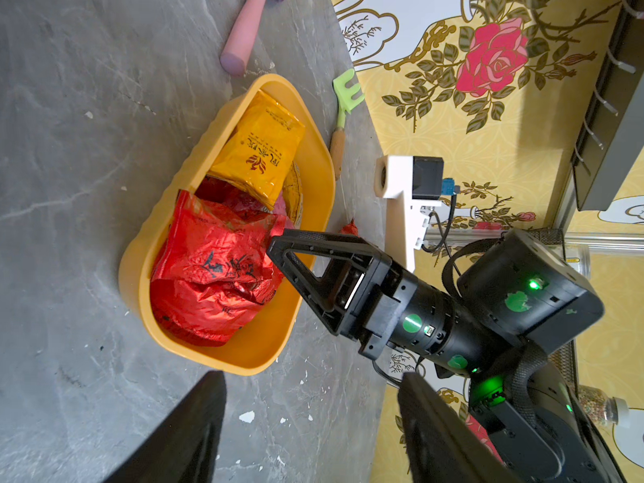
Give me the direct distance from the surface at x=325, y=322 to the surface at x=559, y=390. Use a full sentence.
A string stretched from the surface at x=325, y=322 to the surface at x=559, y=390 would measure 0.182 metres.
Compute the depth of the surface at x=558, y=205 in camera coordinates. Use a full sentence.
The surface at x=558, y=205 appears at a camera distance of 0.740 metres.
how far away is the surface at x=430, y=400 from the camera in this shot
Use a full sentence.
Seen from the camera, the surface at x=430, y=400 lies at a depth of 0.081 metres.
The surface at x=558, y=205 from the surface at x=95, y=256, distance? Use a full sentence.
The estimated distance from the surface at x=95, y=256 to the surface at x=558, y=205 is 0.961 metres.
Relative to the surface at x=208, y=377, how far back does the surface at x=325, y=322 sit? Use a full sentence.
Taking the surface at x=208, y=377 as the reference, the surface at x=325, y=322 is farther away by 0.111 metres.
